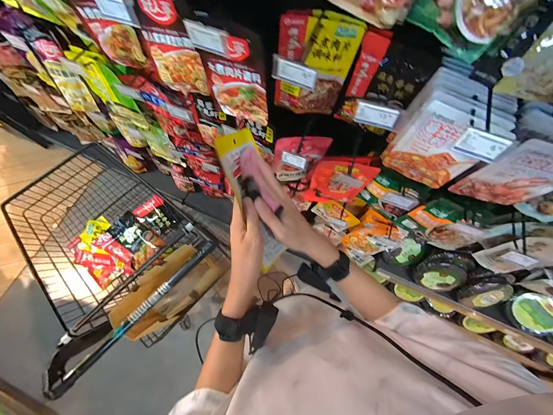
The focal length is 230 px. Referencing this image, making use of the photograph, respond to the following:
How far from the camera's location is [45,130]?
1.557 meters

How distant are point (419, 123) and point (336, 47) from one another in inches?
9.34

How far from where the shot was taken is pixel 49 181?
0.825m

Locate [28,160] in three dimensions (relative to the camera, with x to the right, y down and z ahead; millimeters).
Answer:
(-1813, -345, 1699)

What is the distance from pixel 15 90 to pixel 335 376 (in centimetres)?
199.1

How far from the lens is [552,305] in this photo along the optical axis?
990 mm

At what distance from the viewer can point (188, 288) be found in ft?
2.909

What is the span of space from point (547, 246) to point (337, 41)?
2.733ft

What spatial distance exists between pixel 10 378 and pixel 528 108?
2601 millimetres

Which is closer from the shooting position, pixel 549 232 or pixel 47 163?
pixel 549 232

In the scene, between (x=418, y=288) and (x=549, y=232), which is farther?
(x=418, y=288)

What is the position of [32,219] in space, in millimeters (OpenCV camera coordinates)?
(-859, 41, 818)

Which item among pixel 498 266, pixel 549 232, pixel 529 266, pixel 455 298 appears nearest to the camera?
pixel 529 266

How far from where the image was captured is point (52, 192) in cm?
85.0

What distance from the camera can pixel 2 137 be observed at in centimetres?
161.7

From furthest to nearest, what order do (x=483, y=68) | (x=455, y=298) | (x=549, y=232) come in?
(x=455, y=298), (x=549, y=232), (x=483, y=68)

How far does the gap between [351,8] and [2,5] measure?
1.193m

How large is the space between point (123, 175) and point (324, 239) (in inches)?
37.31

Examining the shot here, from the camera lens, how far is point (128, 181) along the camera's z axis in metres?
0.989

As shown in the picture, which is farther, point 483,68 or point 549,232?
point 549,232

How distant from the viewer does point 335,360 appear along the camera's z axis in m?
0.298

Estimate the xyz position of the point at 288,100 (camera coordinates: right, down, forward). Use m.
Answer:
(0.032, -0.292, 0.634)

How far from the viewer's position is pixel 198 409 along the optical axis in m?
0.312
